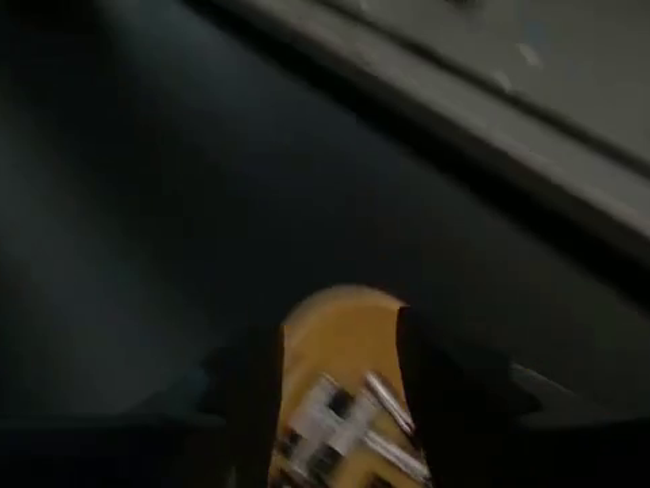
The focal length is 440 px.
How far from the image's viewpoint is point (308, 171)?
290 mm

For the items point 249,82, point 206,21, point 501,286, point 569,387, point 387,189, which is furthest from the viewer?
point 206,21

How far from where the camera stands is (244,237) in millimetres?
266

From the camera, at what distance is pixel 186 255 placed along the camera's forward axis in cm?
26.0

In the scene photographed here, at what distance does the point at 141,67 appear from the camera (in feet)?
1.119

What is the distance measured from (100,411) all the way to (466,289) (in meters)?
0.205

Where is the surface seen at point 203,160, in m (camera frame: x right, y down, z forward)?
(-0.083, -0.057, 0.295)

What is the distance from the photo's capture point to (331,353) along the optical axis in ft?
0.612

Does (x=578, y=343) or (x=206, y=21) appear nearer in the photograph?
(x=578, y=343)

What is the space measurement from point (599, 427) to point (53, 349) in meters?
0.259

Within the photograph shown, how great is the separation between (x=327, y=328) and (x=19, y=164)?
0.258 m

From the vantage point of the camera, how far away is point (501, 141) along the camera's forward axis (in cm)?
27.6

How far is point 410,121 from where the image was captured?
301 millimetres

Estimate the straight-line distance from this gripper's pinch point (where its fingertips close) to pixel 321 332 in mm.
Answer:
75

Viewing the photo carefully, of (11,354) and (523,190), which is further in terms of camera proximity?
(523,190)

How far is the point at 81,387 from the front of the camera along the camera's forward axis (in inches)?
8.71

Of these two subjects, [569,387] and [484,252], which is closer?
[569,387]

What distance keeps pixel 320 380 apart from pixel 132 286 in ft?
0.430

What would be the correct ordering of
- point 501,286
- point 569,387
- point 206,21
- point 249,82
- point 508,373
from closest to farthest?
point 508,373 < point 569,387 < point 501,286 < point 249,82 < point 206,21

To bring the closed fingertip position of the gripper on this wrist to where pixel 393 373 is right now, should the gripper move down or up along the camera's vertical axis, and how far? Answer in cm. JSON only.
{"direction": "down", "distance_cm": 3.8}

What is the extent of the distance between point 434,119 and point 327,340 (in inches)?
6.94

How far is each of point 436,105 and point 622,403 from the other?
19.5cm

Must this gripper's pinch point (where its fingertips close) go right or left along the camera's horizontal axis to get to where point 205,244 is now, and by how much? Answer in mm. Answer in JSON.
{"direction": "left", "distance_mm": 76}

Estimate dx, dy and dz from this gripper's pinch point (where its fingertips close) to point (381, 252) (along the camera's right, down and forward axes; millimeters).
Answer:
(29, -14, 152)

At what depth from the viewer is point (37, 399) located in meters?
0.218

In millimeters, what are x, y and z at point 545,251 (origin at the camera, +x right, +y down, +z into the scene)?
(126, 4, 262)

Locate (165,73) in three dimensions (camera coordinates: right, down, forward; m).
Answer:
(-0.125, -0.134, 0.338)
